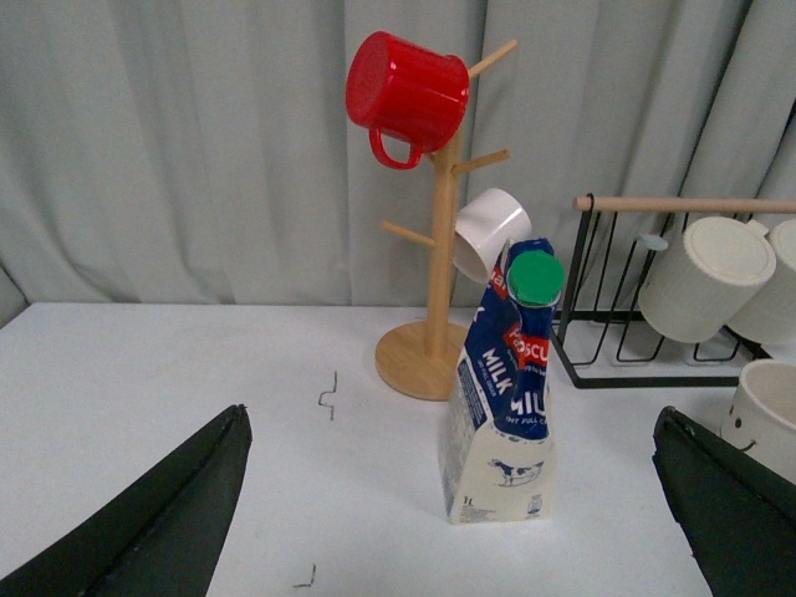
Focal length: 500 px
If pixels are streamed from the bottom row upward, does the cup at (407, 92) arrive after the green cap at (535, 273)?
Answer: yes
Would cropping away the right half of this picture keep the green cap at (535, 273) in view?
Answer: no
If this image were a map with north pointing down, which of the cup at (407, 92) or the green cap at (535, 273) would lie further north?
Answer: the green cap
